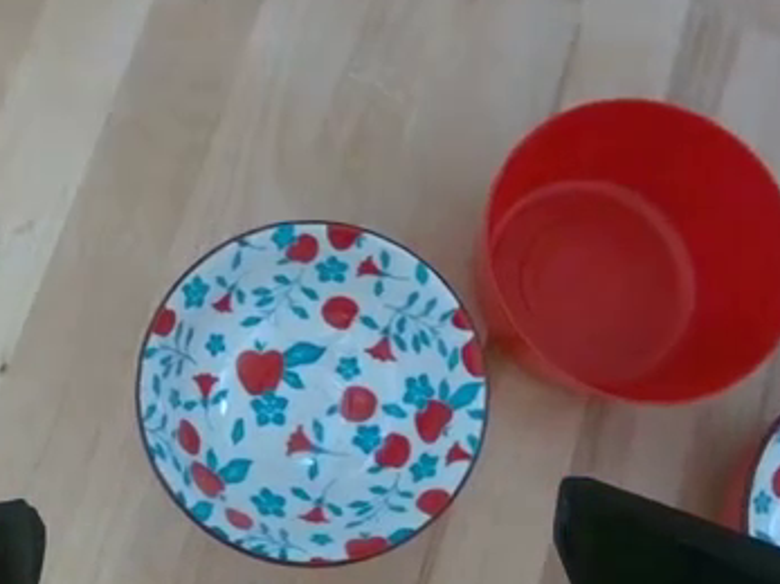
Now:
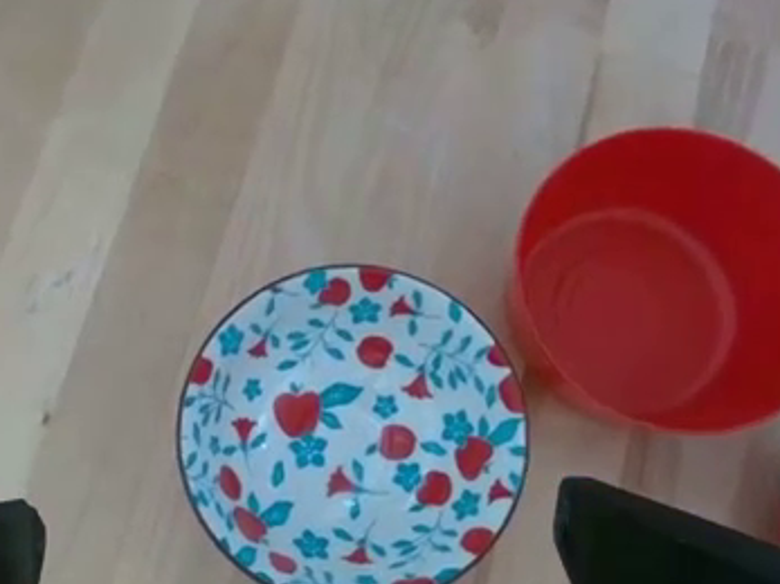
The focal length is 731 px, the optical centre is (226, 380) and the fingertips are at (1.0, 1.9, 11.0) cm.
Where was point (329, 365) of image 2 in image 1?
[293, 323]
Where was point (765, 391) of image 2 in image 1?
[719, 366]
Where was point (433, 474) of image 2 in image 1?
[393, 436]
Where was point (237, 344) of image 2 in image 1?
[201, 297]
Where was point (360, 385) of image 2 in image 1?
[324, 345]
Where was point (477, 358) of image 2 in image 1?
[442, 321]
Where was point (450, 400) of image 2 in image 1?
[413, 364]
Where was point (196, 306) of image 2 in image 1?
[162, 258]
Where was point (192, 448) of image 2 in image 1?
[151, 400]
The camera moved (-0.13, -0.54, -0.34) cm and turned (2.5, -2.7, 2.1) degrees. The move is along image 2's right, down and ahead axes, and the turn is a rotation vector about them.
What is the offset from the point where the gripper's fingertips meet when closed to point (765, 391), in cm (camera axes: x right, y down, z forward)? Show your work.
Same point in image 1: (719, 366)
Lens distortion: small, but there's too little parallax to triangulate reliably
Estimated depth ≈ 27.0 cm
Right of the camera ≈ 20.2 cm
Down from the camera ≈ 0.4 cm
Offset = (right, down, depth) − fingertips = (20.2, 0.4, 27.0) − (1.0, 1.9, 11.0) = (19.2, -1.5, 16.0) cm
Between the fingers? no
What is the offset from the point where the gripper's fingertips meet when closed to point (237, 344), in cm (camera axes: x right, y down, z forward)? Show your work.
Same point in image 1: (201, 297)
Lens distortion: small, but there's too little parallax to triangulate reliably
Estimated depth ≈ 26.8 cm
Right of the camera = (x − centre x) × depth ÷ focal length = (237 − 226) × 26.8 ÷ 731 = 0.4 cm
Down from the camera = (y − centre y) × depth ÷ focal length = (344 − 380) × 26.8 ÷ 731 = -1.3 cm
Offset = (right, down, depth) − fingertips = (0.4, -1.3, 26.8) − (1.0, 1.9, 11.0) = (-0.6, -3.2, 15.8) cm
Between the fingers? no
